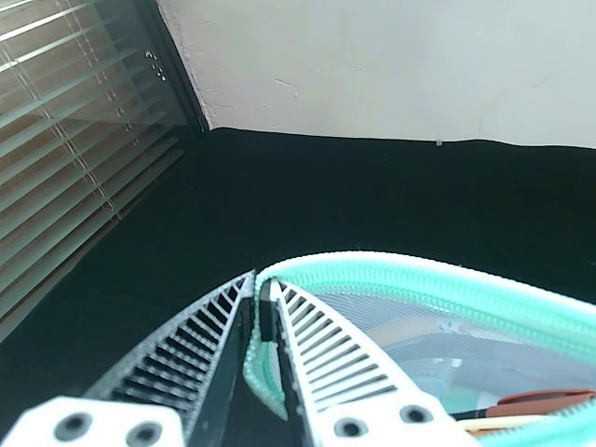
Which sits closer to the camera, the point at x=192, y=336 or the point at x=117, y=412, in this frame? Closer: the point at x=117, y=412
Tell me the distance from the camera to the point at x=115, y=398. It's 3.2 inches away.
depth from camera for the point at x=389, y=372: The point at x=389, y=372 sits about 3.5 inches away.
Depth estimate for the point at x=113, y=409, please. Close to 2.9 inches.
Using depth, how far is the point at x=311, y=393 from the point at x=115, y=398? They're about 1.5 inches apart.
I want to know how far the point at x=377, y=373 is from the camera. Looks like 3.5 inches.
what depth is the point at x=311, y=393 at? It's about 3.4 inches away.
